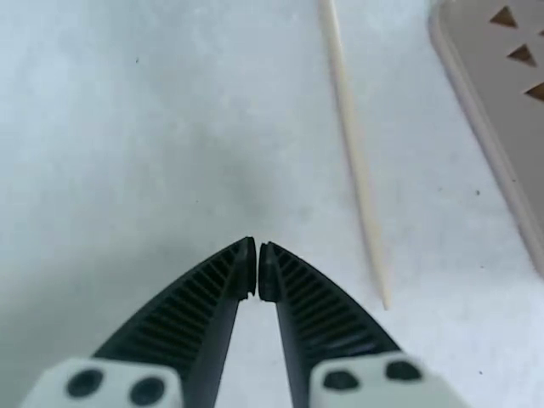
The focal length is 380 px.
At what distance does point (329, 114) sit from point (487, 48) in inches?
2.60

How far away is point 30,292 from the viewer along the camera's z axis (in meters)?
0.144

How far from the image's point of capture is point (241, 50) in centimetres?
16.8

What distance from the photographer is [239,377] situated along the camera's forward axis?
0.484ft

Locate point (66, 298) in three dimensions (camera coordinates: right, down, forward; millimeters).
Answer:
(-75, 38, 145)

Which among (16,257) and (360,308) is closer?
(360,308)

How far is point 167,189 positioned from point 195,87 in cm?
4.5

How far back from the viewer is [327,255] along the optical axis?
0.519 feet

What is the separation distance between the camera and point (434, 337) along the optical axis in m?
0.158

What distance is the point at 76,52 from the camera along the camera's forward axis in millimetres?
160

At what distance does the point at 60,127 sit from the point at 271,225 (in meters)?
0.093

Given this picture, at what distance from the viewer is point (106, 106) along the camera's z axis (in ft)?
0.516

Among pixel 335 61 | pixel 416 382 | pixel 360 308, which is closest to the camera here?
pixel 416 382

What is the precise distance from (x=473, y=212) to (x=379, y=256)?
47 millimetres

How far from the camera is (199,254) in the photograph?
0.153 metres

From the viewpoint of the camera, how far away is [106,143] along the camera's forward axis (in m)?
0.155

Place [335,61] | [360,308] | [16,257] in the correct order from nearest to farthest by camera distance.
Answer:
[360,308], [16,257], [335,61]

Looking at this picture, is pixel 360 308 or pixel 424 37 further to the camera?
pixel 424 37

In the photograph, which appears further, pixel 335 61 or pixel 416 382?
pixel 335 61

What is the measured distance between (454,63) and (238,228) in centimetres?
11.9

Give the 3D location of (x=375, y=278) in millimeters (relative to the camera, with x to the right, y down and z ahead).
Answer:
(44, 33, 159)

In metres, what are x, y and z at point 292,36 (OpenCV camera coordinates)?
(0.011, -0.072, 0.172)
